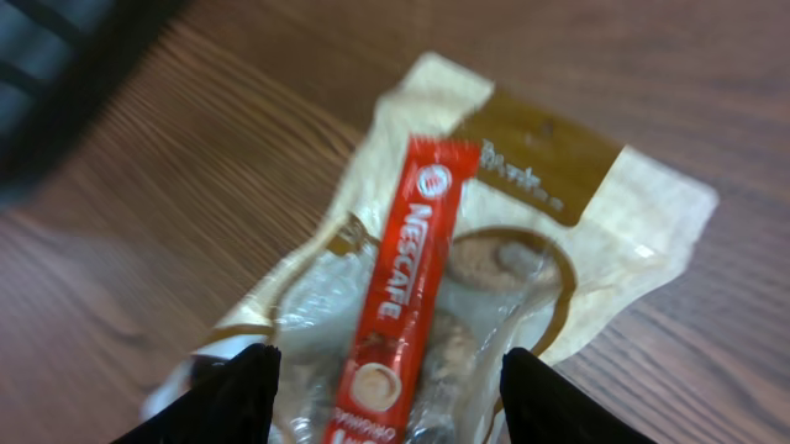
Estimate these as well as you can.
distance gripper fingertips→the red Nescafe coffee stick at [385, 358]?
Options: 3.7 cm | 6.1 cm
6.1 cm
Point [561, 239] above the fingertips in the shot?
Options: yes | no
yes
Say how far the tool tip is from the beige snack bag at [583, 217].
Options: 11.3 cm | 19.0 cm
11.3 cm
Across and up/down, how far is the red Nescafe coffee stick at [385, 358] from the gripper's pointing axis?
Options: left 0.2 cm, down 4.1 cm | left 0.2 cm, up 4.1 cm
left 0.2 cm, down 4.1 cm
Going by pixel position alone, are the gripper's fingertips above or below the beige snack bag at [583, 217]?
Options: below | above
below
